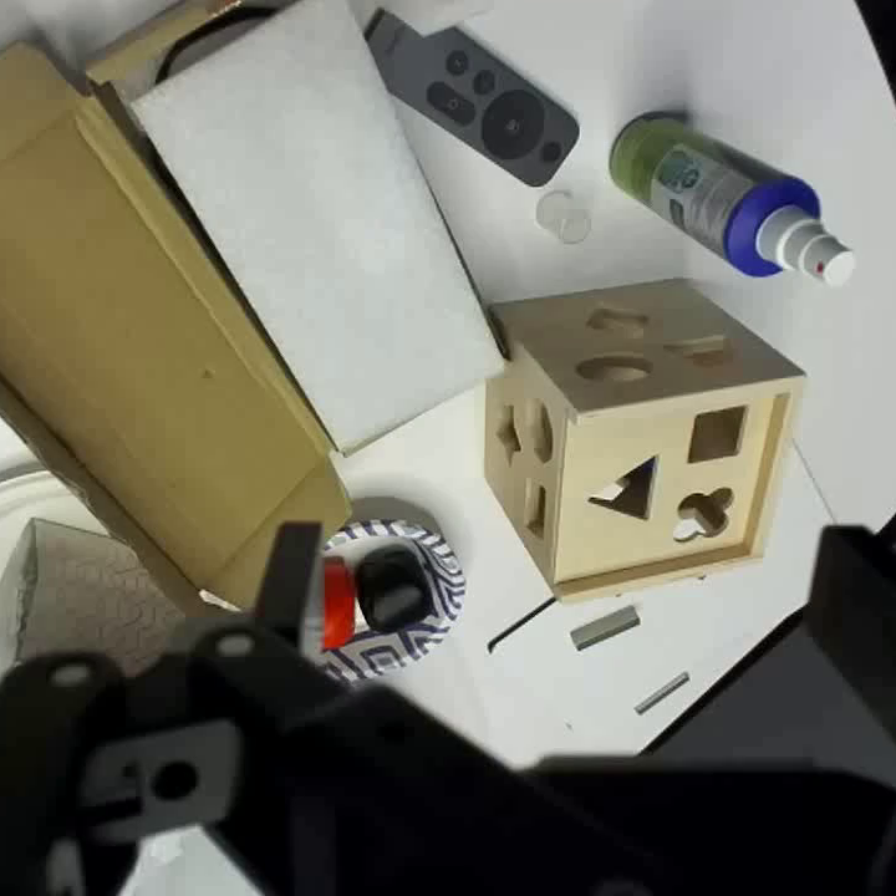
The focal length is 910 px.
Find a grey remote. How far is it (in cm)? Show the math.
Location: (448, 79)
Opposite edges: (443, 127), (492, 55)
Span in the image = √((492 − 443)² + (127 − 55)²) = 87 px
True span ≈ 4.6 cm
Distance from the camera = focal length × true span / span in the image = 910 × 4.6 / 87 = 48.1 cm
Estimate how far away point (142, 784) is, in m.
0.112
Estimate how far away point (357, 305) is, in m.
0.510
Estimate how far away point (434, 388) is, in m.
0.550
